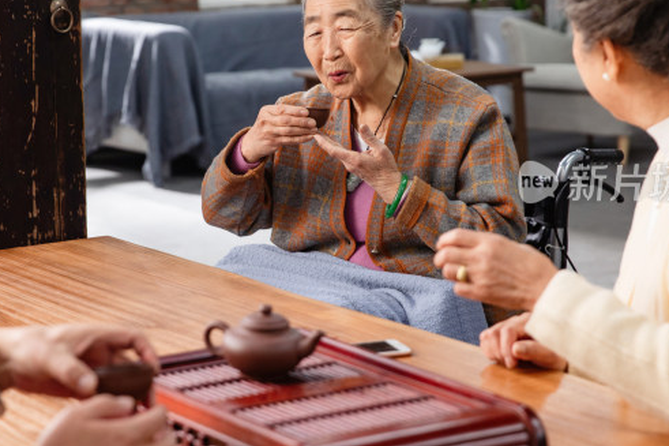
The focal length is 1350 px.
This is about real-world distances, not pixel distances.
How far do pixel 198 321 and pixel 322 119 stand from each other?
721mm

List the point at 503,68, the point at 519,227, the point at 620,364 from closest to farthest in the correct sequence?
the point at 620,364
the point at 519,227
the point at 503,68

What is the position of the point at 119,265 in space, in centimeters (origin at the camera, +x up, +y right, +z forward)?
(-8, -39, 244)

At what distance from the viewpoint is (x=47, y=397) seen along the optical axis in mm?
1680

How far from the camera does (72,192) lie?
3287mm

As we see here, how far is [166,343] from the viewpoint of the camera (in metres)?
1.91

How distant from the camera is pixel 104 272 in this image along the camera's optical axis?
7.84 ft

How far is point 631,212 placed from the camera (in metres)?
6.28

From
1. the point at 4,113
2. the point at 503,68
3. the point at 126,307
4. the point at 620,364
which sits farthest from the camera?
the point at 503,68

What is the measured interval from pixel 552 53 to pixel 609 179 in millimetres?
1225

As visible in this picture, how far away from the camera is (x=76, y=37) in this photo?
323cm

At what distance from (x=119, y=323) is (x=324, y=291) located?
21.8 inches

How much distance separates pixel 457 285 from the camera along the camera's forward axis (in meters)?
1.57

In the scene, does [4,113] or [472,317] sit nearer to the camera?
[472,317]

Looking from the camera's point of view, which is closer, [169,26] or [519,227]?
[519,227]

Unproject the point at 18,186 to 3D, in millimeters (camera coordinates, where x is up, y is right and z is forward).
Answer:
(88, -757, 3205)

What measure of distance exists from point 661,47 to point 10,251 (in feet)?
4.74

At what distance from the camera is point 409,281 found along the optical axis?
248 cm

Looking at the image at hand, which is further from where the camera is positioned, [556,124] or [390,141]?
[556,124]

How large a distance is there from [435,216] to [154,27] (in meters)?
4.78

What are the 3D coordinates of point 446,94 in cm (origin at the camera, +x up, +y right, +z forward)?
(26, 22, 272)

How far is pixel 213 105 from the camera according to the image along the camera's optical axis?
7.35 m

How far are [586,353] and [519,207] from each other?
114 centimetres
